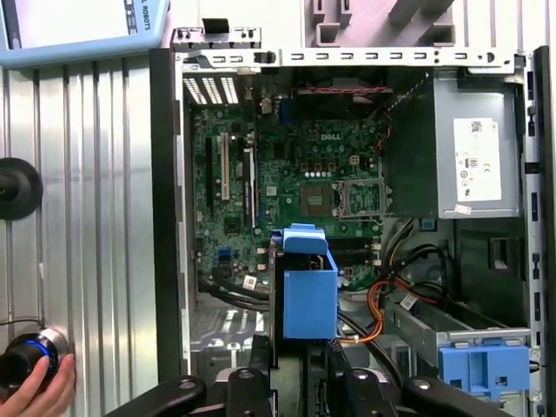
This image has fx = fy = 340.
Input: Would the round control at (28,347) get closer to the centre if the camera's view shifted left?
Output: yes
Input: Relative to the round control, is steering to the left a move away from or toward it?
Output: toward
